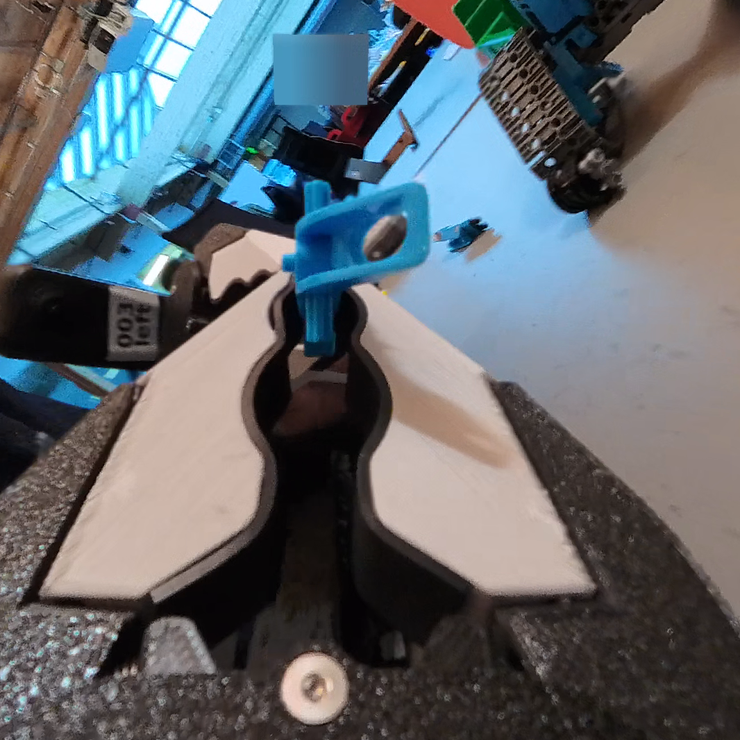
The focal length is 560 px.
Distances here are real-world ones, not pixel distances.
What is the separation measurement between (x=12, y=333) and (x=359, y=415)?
211 mm

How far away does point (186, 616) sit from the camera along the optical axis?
66mm

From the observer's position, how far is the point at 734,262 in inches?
8.09

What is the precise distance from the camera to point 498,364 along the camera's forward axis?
0.298m

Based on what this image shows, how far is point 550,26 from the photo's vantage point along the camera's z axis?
293 millimetres

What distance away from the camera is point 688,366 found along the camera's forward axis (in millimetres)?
195

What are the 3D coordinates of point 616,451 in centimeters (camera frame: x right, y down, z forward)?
(8.2, 2.6, 19.9)

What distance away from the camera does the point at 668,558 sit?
2.84 inches

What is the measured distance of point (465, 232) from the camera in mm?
438

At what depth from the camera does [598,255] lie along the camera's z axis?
27.9 cm

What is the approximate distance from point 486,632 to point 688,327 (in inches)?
6.94

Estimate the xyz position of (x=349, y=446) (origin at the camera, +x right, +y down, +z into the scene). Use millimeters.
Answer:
(-15, 46, 354)

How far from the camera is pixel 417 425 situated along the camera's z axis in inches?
3.47

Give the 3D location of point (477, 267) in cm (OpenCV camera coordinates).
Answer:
(7.4, -7.4, 39.7)
